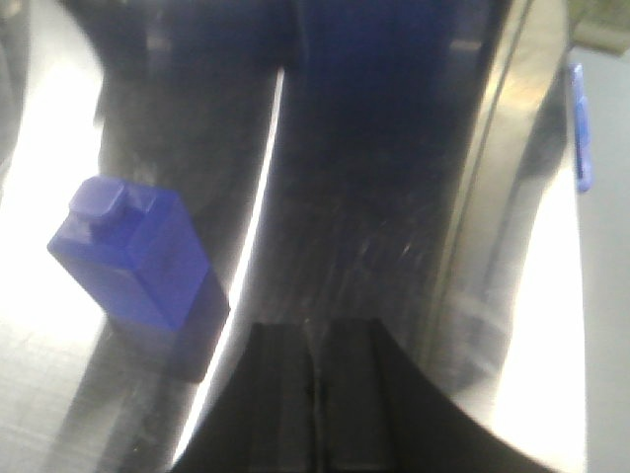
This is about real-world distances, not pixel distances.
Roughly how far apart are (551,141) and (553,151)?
0.010 meters

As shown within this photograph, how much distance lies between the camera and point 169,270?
25.2 cm

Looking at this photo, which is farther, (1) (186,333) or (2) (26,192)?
(2) (26,192)

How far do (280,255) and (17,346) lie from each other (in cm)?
14.9

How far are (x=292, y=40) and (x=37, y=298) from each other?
28.9cm

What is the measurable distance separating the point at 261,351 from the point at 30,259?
25.5 cm

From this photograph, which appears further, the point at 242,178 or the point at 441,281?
the point at 242,178

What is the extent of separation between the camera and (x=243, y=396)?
0.086 metres

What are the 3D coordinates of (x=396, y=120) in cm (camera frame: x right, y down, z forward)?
(6.1, -8.7, 36.3)

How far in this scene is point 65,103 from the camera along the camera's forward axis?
1.250ft

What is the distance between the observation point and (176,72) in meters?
0.400

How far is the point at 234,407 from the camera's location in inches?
3.28

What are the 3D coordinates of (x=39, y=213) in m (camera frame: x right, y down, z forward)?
(-0.177, -0.015, 0.317)

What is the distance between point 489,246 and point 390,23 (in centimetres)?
25.1

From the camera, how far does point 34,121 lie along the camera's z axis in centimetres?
36.9

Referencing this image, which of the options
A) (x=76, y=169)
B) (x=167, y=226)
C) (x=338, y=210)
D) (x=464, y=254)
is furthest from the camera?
(x=76, y=169)

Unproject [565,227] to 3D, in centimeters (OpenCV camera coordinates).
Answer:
(15.2, -0.6, 30.0)

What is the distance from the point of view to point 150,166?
1.110ft

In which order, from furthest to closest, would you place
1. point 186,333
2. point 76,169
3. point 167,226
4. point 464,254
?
point 76,169
point 464,254
point 186,333
point 167,226

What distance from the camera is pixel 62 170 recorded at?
339 mm

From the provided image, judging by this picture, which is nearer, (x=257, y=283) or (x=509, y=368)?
(x=509, y=368)

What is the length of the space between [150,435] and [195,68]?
0.289 metres

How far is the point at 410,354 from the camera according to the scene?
26.0cm
